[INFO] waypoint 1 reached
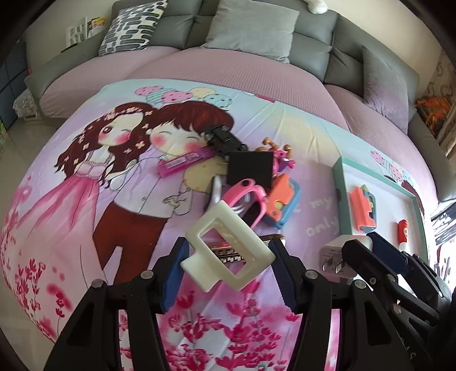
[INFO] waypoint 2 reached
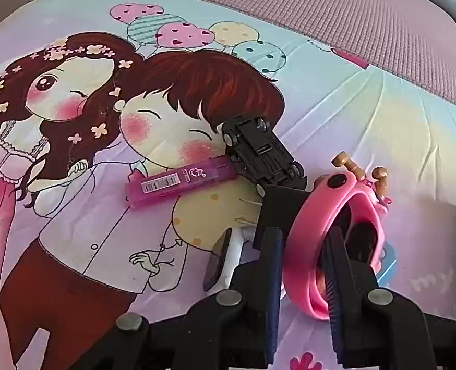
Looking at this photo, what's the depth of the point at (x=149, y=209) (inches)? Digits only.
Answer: 8.5
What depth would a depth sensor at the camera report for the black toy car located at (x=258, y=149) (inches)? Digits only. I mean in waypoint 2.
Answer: 8.8
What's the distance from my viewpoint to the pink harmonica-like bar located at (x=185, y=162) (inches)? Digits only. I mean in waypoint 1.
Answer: 8.9
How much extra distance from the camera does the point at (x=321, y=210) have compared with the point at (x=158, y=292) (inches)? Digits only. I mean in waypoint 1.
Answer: 6.1
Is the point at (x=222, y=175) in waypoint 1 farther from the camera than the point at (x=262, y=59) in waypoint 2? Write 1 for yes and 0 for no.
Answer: 0
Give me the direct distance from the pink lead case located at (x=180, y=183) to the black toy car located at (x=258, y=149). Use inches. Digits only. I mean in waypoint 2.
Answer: 2.3
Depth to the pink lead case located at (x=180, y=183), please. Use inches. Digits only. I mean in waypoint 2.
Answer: 8.6
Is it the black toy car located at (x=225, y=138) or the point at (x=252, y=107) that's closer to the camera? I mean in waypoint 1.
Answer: black toy car located at (x=225, y=138)
